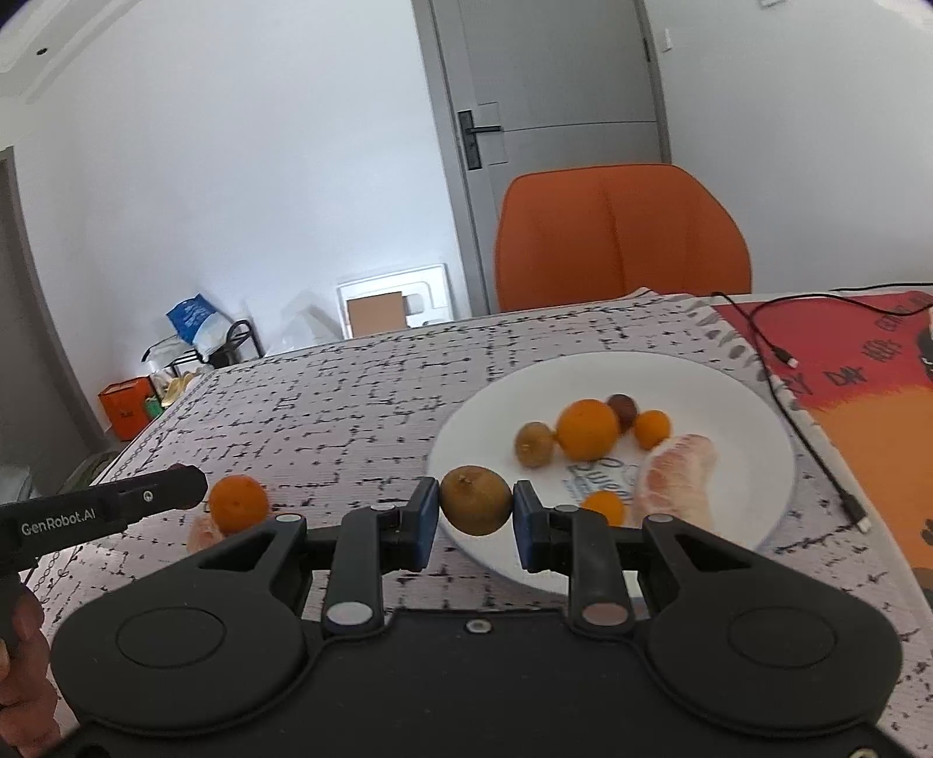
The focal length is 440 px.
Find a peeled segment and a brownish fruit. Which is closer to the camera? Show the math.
Peeled segment: pixel (203, 534), depth ≈ 23.4 cm
Brownish fruit: pixel (476, 508), depth ≈ 12.0 cm
Comparison: 12.0 < 23.4
Answer: brownish fruit
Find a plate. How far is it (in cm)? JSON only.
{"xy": [753, 409], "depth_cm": 23.1}
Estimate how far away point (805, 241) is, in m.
0.80
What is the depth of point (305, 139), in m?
1.45
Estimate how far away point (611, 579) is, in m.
0.07
